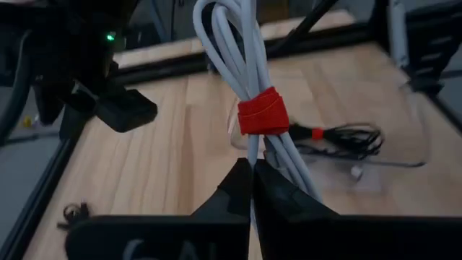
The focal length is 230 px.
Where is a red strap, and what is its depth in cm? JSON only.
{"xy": [263, 112], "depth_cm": 9.6}
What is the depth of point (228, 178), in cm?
8.3
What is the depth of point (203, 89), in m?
0.565
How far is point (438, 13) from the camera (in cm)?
57.4
